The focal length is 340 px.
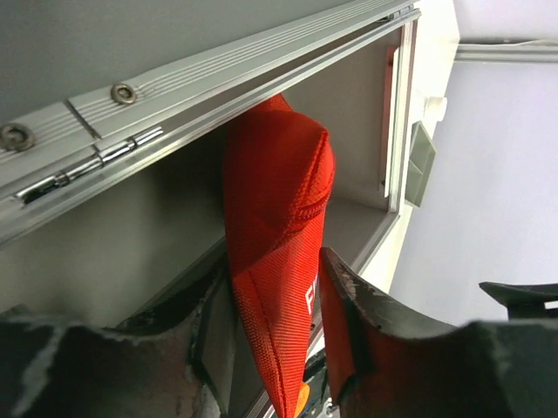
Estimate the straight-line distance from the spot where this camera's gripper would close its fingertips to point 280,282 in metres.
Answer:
0.04

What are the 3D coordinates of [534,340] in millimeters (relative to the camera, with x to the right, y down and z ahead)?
(24, 13, 33)

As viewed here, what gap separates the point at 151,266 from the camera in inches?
9.12

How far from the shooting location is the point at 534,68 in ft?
2.62

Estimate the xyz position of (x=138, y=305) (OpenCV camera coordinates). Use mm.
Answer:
(-100, 66, 231)

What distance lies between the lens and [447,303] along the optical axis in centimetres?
89.1

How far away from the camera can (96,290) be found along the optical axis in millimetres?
201

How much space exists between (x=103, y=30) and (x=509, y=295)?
579 mm

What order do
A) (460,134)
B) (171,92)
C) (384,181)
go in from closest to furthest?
(171,92) < (384,181) < (460,134)

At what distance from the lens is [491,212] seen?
33.14 inches

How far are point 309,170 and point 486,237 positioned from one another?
896mm

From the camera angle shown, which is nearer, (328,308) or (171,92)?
(171,92)

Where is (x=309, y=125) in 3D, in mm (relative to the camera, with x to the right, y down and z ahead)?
(9, -29, 121)

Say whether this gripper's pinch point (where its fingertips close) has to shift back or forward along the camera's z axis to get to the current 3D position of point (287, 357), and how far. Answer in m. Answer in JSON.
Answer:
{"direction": "back", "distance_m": 0.023}

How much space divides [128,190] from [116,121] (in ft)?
0.50

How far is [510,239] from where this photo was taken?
82.0cm

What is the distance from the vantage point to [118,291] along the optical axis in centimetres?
21.4

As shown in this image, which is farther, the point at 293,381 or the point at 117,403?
the point at 293,381

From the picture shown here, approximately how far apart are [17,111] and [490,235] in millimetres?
969

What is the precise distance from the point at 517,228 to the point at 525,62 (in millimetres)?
400

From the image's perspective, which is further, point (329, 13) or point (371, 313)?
point (329, 13)

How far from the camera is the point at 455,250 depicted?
88.4cm

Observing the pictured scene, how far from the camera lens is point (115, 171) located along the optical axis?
66 mm

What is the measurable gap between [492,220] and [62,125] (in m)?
0.96

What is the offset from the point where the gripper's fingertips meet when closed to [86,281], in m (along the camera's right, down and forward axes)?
(-0.111, 0.023, 0.045)

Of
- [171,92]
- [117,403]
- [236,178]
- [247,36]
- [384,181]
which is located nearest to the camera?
[117,403]

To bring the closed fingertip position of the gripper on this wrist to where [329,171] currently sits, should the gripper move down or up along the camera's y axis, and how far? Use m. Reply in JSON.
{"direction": "up", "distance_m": 0.032}
